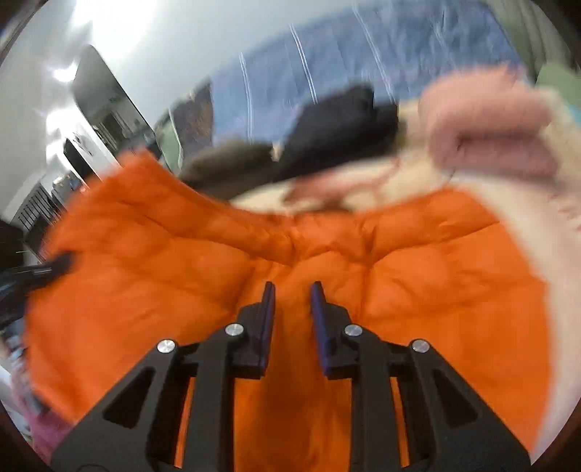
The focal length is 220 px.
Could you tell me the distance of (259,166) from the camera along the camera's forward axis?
0.51 m

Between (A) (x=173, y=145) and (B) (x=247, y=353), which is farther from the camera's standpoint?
(A) (x=173, y=145)

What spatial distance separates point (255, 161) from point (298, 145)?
14.6 centimetres

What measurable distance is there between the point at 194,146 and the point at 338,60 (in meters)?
1.01

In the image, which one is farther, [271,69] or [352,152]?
[271,69]

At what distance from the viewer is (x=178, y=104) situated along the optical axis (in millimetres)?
1214

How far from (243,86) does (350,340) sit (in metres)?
1.22

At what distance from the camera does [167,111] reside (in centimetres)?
144.5

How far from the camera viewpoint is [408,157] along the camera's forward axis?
0.29 metres

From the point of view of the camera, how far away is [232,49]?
0.94m

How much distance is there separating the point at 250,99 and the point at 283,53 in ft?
0.96

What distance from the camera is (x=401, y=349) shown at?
71 mm

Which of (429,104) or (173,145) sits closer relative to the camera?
(429,104)

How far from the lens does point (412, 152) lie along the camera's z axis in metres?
0.30

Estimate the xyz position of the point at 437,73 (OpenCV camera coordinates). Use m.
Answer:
(0.559, -0.603, 0.547)

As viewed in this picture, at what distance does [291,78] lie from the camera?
33.50 inches

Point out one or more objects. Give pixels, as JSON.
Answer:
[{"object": "jacket", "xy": [203, 261]}]

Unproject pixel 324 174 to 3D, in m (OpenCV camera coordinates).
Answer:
(0.057, -0.096, 0.368)
